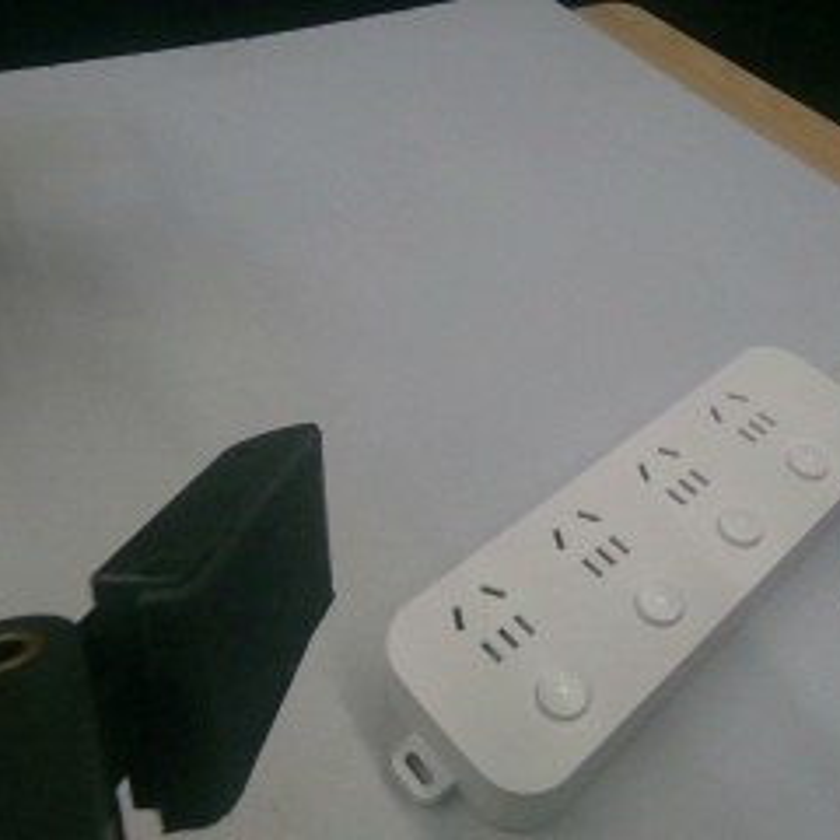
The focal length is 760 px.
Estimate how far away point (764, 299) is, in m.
0.38
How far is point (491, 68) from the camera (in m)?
0.53
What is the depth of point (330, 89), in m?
0.49
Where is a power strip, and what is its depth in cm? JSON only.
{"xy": [551, 638], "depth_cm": 22.0}
